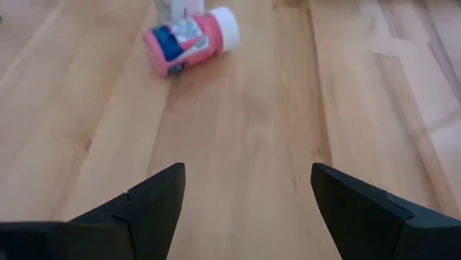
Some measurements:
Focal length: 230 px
Does the TCP fall short of the white cap at 225,17 after 2.4 inches along its heading? Return a boolean.

true

Relative to the gripper, is the pink-labelled bottle at 199,36 on the left? Return a boolean.

true

I'm aiming for the white cap at 225,17: left or right from here?

left

depth from camera for the pink-labelled bottle at 199,36

about 7.5 inches

Vertical misalignment, gripper frame, to the pink-labelled bottle at 199,36: how much and which way?

up: 2.4 inches

